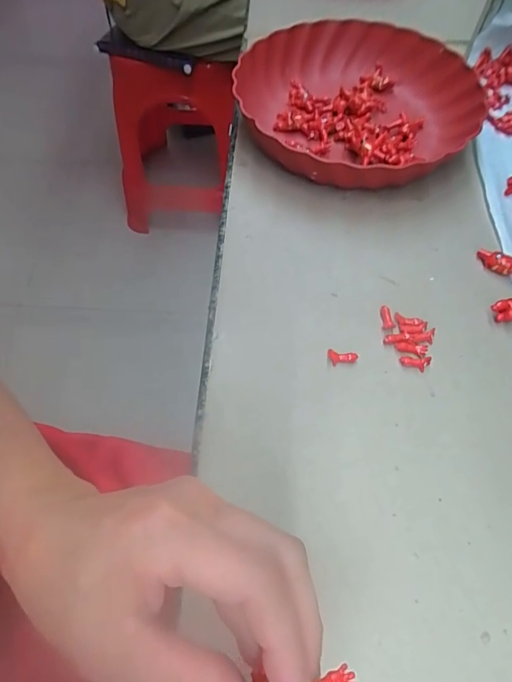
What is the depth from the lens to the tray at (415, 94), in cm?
44.3
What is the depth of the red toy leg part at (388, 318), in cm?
34.0
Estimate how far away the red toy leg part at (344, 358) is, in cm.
32.3
